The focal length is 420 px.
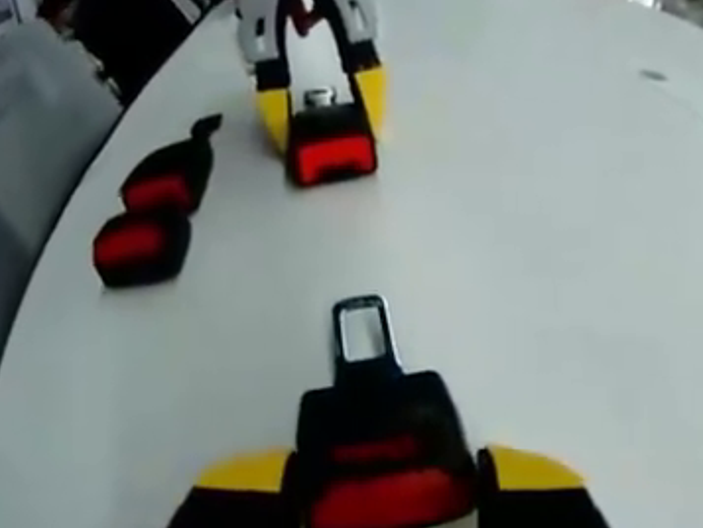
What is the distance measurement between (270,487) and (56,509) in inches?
4.94

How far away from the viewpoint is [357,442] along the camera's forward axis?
0.109m

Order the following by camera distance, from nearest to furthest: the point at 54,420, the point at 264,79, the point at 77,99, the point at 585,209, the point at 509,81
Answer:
the point at 54,420, the point at 585,209, the point at 264,79, the point at 509,81, the point at 77,99

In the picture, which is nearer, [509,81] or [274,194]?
[274,194]

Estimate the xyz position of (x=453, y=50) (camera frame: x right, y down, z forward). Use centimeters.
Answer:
(11.2, -24.1, 41.6)

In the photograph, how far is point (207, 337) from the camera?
0.583 feet

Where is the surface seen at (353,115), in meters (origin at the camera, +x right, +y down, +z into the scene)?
(0.001, -0.092, 0.246)

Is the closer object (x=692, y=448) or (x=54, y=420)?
(x=692, y=448)

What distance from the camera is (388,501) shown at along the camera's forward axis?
97 mm

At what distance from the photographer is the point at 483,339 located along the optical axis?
15.7cm

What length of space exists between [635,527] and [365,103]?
265mm

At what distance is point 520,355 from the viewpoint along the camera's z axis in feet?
0.491

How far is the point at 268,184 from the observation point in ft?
0.847

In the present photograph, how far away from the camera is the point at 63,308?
0.680ft

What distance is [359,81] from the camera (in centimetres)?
25.3

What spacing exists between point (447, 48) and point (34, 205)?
0.461m

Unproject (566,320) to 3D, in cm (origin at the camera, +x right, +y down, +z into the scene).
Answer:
(8.9, 2.3, 15.7)

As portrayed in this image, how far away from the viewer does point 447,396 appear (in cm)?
12.1

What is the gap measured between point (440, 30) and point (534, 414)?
1.686 ft

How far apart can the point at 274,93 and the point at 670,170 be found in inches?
10.76

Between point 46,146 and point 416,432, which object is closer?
point 416,432

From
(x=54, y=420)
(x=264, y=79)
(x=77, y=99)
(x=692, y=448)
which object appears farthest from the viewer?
(x=77, y=99)

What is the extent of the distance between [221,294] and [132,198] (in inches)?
3.69
